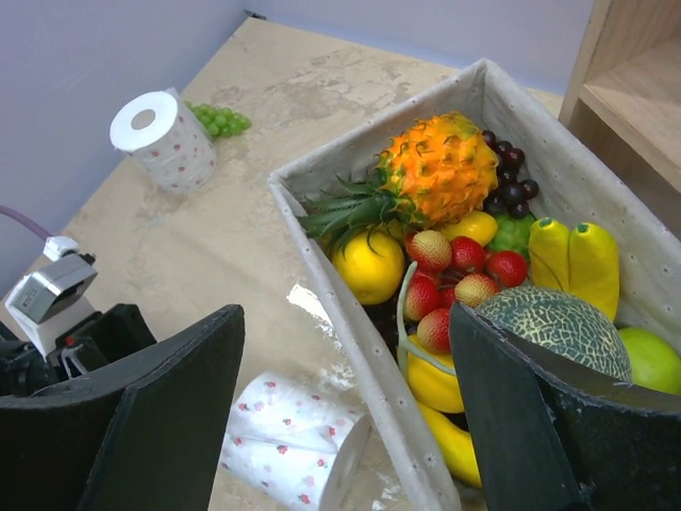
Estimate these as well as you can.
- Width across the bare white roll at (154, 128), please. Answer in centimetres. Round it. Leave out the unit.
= 11
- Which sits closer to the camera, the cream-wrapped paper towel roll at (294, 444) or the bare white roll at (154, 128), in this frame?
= cream-wrapped paper towel roll
